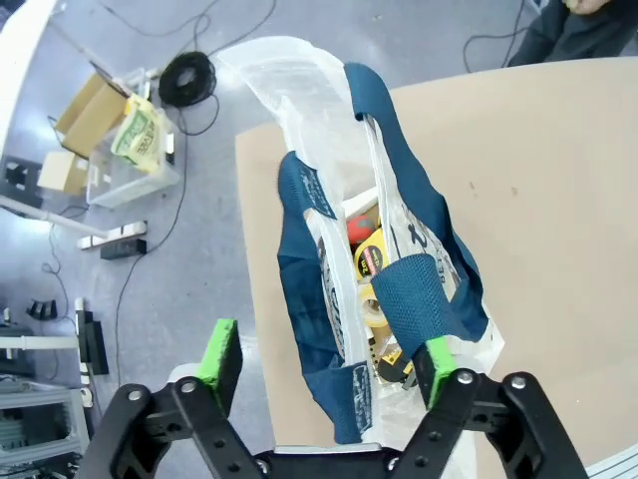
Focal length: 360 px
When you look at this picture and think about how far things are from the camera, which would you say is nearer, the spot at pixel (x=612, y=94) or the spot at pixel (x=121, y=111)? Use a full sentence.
Between the spot at pixel (x=612, y=94) and the spot at pixel (x=121, y=111), the one closer to the camera is the spot at pixel (x=612, y=94).

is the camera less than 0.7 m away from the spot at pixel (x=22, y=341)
Nope

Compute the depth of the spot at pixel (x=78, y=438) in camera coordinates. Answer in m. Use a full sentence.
The distance from the camera to the spot at pixel (x=78, y=438) is 1.44 m.

